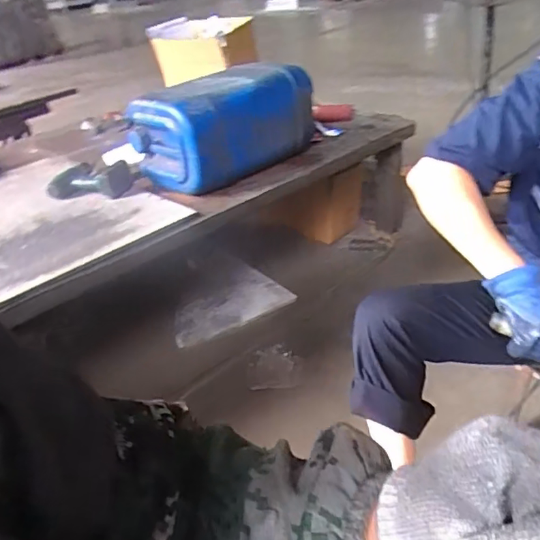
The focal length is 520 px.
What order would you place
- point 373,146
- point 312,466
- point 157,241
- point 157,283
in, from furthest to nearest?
point 157,283
point 373,146
point 157,241
point 312,466

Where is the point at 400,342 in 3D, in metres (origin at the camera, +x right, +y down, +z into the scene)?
(0.218, 0.121, 0.874)

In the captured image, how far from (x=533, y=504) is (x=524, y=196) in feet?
2.594

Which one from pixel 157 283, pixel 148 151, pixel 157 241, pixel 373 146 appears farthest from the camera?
pixel 157 283

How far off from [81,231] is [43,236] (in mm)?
95

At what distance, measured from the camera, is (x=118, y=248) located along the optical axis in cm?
110.4

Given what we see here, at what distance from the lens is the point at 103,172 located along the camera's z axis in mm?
1390

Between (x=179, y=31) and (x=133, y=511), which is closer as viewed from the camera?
(x=133, y=511)

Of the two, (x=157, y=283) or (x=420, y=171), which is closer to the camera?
(x=420, y=171)

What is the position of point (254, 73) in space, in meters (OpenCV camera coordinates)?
(-0.041, -0.514, 1.377)

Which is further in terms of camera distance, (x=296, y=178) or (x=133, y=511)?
(x=296, y=178)

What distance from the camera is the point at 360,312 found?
0.882m

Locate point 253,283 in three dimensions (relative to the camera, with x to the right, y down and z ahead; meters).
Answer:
(-0.056, 0.046, 1.735)

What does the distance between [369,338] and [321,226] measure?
3.394 feet

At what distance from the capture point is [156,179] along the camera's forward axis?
1386 millimetres

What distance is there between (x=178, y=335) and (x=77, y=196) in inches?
19.38

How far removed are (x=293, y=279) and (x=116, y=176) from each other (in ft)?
2.366

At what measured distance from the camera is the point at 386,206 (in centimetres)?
191.1

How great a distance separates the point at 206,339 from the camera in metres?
1.549

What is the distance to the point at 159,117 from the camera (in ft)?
4.110

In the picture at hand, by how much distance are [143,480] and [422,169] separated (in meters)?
0.659

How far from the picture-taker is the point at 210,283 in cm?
175.5

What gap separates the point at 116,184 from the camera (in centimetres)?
134.9
